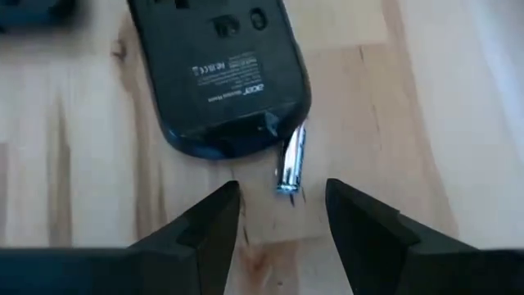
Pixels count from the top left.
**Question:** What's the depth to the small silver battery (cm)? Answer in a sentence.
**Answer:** The small silver battery has a depth from the camera of 11.0 centimeters.

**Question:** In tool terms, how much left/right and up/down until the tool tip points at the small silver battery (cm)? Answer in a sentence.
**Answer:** The sideways and vertical offset from the gripper's axis to the small silver battery is 0.3 centimeters right and 1.4 centimeters up.

